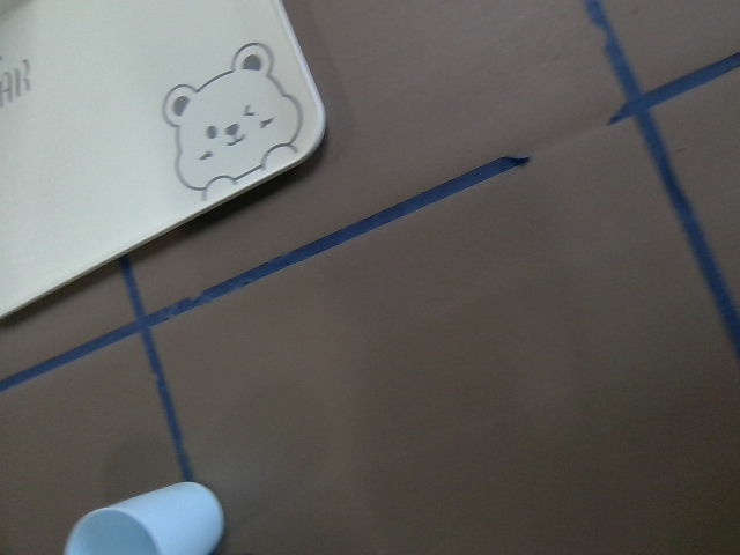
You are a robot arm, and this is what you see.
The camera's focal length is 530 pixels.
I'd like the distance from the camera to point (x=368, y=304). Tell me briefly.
Seen from the camera, point (x=368, y=304) lies at a depth of 15.2 inches.
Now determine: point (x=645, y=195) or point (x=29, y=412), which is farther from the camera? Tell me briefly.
Out of point (x=645, y=195) and point (x=29, y=412), the one further from the camera is point (x=29, y=412).
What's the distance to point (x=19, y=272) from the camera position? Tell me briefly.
Along the camera's viewing axis, point (x=19, y=272) is 18.4 inches out.
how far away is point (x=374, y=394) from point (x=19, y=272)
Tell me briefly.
Straight-line distance, point (x=19, y=272) to point (x=374, y=394): 13.2 inches.
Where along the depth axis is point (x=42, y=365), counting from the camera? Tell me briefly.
Point (x=42, y=365) has a depth from the camera of 18.1 inches.
